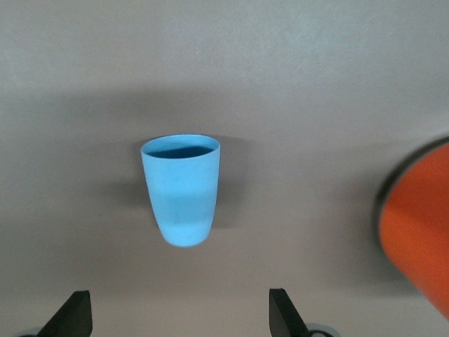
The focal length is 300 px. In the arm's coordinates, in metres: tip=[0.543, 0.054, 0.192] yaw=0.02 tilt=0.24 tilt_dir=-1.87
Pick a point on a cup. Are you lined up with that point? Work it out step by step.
Cup: at (181, 189)
Where the gripper would land: (198, 201)
Offset right in the picture ≈ -0.016 m
Offset up in the picture ≈ 0.014 m
Picture right, in the arm's axes = (cos(yaw), sin(yaw)) = (cos(0.02), sin(0.02)) = (1.000, 0.020)
Picture up, in the arm's axes = (-sin(yaw), cos(yaw)) = (-0.020, 1.000)
Move = offset right × picture right + offset up × picture up = -0.016 × (1.000, 0.020) + 0.014 × (-0.020, 1.000) = (-0.016, 0.014) m
Goal = tip + move = (0.543, 0.054) + (-0.016, 0.014) = (0.527, 0.068) m
Length of the move = √((-0.016)² + 0.014²) = 0.021 m
Lined up (within 0.02 m)? 0.021 ≥ 0.02, so no
